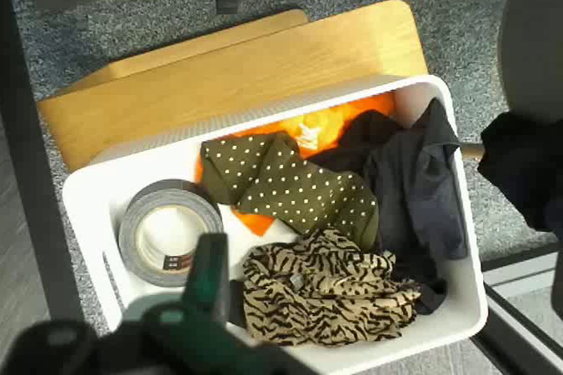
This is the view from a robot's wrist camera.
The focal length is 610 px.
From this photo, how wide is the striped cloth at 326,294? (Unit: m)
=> 0.134 m
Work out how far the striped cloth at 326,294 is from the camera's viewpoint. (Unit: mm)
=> 693 mm
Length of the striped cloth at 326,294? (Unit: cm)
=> 19.8 cm
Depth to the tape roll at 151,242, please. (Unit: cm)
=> 73.5 cm
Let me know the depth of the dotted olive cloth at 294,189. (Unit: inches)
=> 26.9 in
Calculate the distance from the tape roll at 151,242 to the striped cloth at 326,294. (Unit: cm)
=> 21.8 cm
